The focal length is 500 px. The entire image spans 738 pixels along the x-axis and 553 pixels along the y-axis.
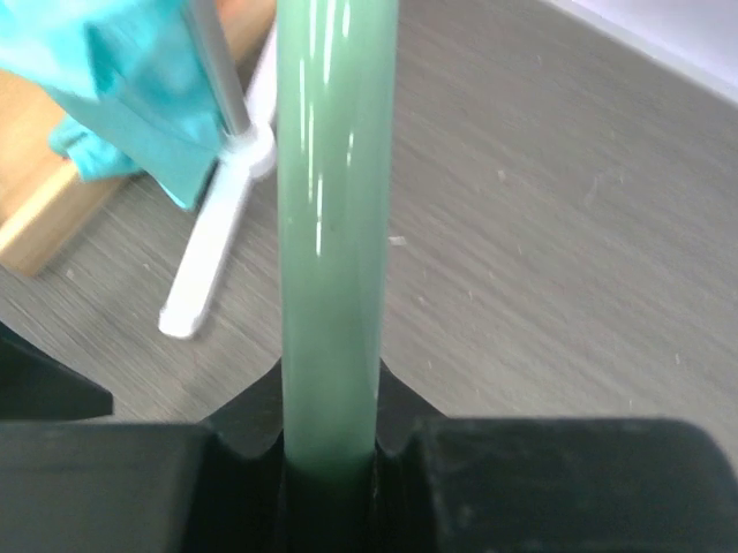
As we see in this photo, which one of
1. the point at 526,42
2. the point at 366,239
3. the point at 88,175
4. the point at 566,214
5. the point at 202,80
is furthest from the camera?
the point at 526,42

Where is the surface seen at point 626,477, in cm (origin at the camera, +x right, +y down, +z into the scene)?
(1.7, 1.3, 3.3)

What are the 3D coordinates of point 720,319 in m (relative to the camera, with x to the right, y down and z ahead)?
(0.297, 0.037, 0.437)

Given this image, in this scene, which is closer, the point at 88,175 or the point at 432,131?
the point at 88,175

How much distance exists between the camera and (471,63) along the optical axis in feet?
1.70

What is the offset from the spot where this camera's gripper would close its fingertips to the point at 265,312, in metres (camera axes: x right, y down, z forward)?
(-0.077, 0.011, 0.275)

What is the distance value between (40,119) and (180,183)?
0.21 meters

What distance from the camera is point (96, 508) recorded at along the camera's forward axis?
3.0 centimetres

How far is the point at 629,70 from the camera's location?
0.52 m

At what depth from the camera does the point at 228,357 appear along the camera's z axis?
0.41 metres

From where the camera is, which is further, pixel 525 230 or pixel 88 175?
pixel 525 230

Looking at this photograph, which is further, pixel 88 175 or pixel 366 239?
pixel 88 175

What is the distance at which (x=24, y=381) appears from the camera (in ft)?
0.77

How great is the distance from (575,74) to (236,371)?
1.448 feet

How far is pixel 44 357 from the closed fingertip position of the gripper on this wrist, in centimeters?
17.6

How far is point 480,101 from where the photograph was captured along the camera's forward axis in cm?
50.3

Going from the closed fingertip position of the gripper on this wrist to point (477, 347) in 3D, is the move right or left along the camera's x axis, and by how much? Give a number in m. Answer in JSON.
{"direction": "right", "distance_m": 0.102}

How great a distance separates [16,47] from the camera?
0.18m

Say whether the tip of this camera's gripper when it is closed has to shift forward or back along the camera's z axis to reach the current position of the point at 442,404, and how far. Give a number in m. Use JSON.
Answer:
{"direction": "forward", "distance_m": 0.255}

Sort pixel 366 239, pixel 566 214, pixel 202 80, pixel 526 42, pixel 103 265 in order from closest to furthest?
pixel 366 239 → pixel 202 80 → pixel 103 265 → pixel 566 214 → pixel 526 42

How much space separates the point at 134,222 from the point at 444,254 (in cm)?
28.4

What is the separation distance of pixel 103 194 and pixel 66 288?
9.2cm

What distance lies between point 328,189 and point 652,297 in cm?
45.8

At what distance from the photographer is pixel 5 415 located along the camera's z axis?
23.5 cm

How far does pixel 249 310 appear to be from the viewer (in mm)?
424

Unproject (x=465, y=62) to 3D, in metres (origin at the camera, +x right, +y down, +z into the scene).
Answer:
(0.098, -0.220, 0.519)

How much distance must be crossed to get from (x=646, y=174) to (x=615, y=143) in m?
0.04
